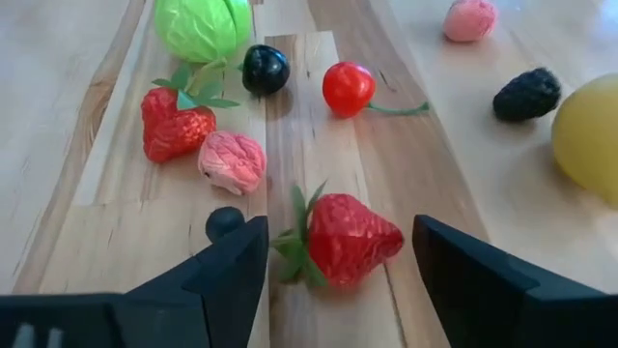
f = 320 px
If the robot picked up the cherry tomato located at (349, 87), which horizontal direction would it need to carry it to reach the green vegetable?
left
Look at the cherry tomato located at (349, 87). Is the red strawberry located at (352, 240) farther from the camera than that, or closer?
closer
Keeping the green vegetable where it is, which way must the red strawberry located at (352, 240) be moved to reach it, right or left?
left
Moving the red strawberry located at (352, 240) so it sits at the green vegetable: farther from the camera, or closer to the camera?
farther
